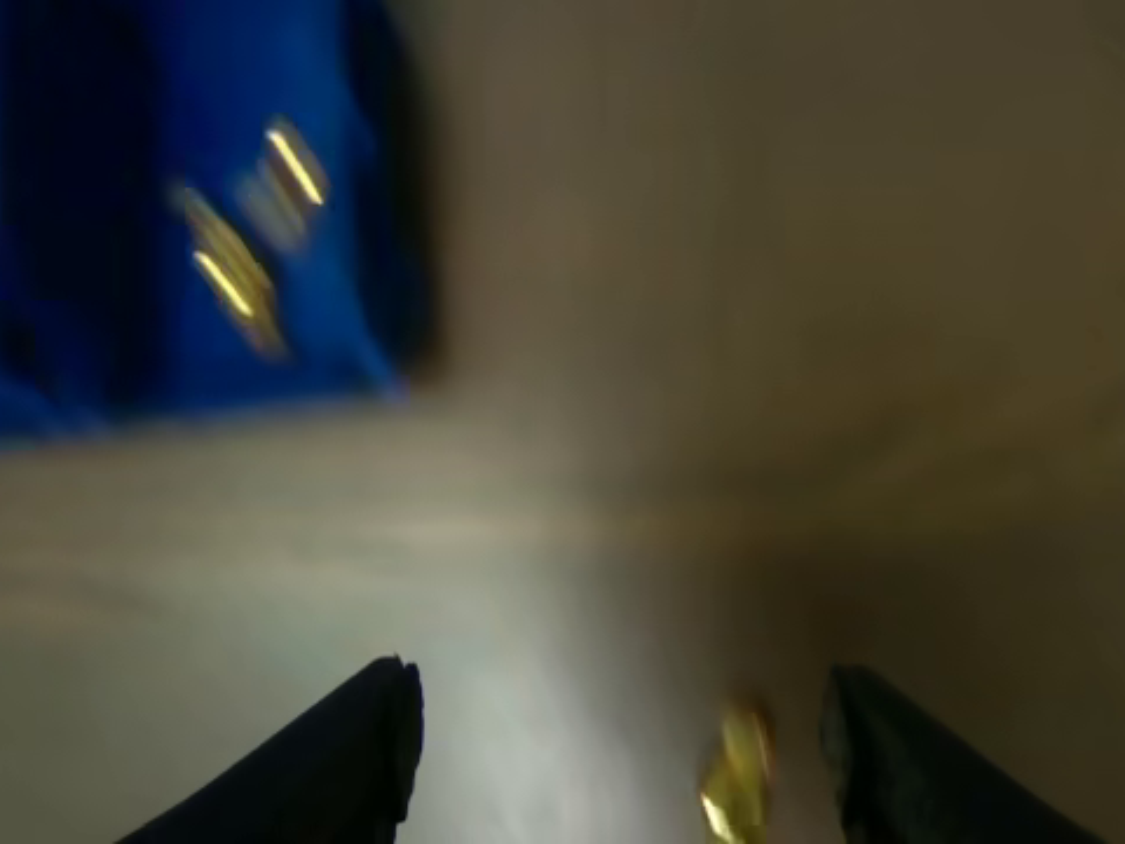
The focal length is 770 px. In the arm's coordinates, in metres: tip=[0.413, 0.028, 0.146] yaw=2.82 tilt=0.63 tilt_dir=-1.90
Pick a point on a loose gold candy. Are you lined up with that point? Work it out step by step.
Loose gold candy: pixel (734, 763)
Spot straight below the gripper: (630, 586)
Gap right in the image ≈ 0.035 m
Gap up in the image ≈ -0.055 m
Image right, in the arm's axes = (cos(yaw), sin(yaw)) = (cos(2.82), sin(2.82)) = (-0.949, 0.316)
Image up, in the arm's axes = (-sin(yaw), cos(yaw)) = (-0.316, -0.949)
Move = gap right × image right + gap up × image up = 0.035 × (-0.949, 0.316) + (-0.055) × (-0.316, -0.949) = (-0.016, 0.063) m
Goal = tip + move = (0.413, 0.028) + (-0.016, 0.063) = (0.397, 0.091) m
Distance to move = √((-0.016)² + 0.063²) = 0.065 m
Lined up (within 0.02 m)? 0.065 ≥ 0.02, so no
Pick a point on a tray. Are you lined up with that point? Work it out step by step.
Tray: pixel (97, 352)
Spot straight below the gripper: (630, 586)
Gap right in the image ≈ -0.161 m
Gap up in the image ≈ 0.066 m
Image right, in the arm's axes = (cos(yaw), sin(yaw)) = (cos(2.82), sin(2.82)) = (-0.949, 0.316)
Image up, in the arm's axes = (-sin(yaw), cos(yaw)) = (-0.316, -0.949)
Move = gap right × image right + gap up × image up = -0.161 × (-0.949, 0.316) + 0.066 × (-0.316, -0.949) = (0.132, -0.114) m
Goal = tip + move = (0.413, 0.028) + (0.132, -0.114) = (0.545, -0.086) m
Distance to move = √(0.132² + (-0.114)²) = 0.174 m
Lined up (within 0.02 m)? 0.174 ≥ 0.02, so no
